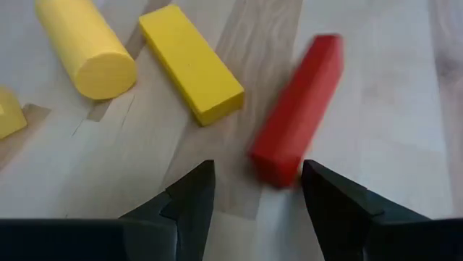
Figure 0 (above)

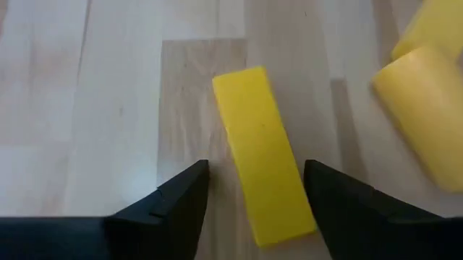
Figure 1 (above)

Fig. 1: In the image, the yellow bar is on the right.
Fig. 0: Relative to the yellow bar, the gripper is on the right.
